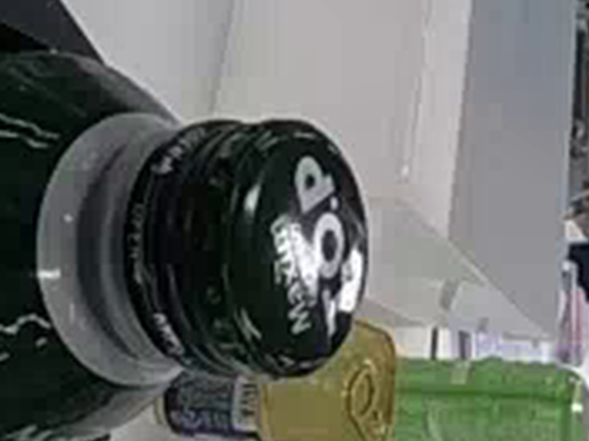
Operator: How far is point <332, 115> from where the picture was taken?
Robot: Around 26.1 centimeters.
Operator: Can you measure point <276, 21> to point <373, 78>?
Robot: Roughly 5.9 centimeters in a straight line.
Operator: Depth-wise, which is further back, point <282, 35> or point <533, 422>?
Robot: The more distant is point <533, 422>.
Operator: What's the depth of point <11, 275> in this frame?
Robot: It's about 10.7 centimeters away.
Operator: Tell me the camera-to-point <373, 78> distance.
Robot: Approximately 25.5 centimeters.
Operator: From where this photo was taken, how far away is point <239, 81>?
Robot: Depth: 29.6 centimeters.
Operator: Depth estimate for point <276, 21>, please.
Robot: The camera is 29.4 centimeters from point <276, 21>.
